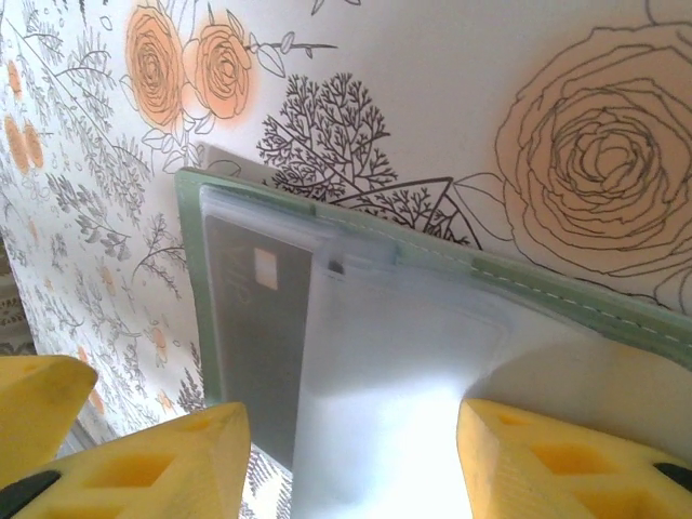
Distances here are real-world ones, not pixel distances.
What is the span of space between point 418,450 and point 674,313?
2.57 inches

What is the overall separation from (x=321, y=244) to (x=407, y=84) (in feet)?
0.131

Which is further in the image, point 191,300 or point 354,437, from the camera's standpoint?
point 191,300

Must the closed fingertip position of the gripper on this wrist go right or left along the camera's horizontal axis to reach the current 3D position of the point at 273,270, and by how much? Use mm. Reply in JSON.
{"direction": "left", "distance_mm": 22}

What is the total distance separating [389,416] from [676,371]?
62 millimetres

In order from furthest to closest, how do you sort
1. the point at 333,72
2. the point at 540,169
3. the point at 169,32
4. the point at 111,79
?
the point at 111,79 → the point at 169,32 → the point at 333,72 → the point at 540,169

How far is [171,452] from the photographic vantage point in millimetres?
70

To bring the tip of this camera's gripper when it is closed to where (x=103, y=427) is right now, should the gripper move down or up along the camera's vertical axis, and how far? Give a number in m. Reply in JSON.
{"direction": "down", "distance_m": 0.109}

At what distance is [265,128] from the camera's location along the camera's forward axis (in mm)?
118

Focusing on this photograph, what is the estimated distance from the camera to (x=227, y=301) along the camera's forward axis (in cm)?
14.1

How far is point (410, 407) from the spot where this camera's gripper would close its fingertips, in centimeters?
1.6

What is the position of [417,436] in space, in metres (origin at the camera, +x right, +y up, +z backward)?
(0.017, -0.044, -0.104)

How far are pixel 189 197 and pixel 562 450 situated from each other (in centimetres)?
12.4

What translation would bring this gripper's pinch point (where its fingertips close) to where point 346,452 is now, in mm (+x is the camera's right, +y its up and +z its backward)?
(-2, -20, -27)

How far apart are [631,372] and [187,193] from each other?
0.130 m

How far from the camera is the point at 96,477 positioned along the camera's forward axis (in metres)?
0.063

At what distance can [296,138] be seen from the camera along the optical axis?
11.1cm

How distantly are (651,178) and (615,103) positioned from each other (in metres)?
0.013

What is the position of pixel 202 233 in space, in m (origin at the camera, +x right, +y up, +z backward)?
(-0.048, 0.009, -0.138)

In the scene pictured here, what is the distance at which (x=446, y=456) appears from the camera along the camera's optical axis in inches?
4.00

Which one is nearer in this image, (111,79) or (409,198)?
(409,198)

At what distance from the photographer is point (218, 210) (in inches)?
4.91

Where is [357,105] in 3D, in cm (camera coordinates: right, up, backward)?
(0.2, 3.5, -9.6)

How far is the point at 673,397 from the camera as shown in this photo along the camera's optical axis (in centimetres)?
7.0

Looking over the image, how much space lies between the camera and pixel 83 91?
0.629 ft

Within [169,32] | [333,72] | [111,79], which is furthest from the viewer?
[111,79]
